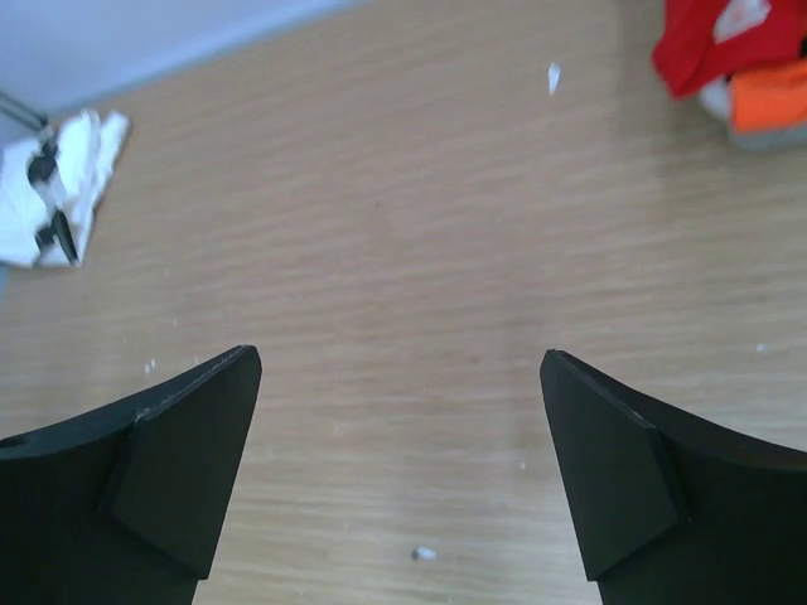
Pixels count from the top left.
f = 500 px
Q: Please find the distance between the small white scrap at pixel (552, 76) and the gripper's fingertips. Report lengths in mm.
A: roughly 419 mm
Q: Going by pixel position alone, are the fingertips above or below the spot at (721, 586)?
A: above
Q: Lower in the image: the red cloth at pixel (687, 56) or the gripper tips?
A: the gripper tips
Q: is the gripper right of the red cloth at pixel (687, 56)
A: no
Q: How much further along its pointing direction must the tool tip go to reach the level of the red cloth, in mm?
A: roughly 213 mm
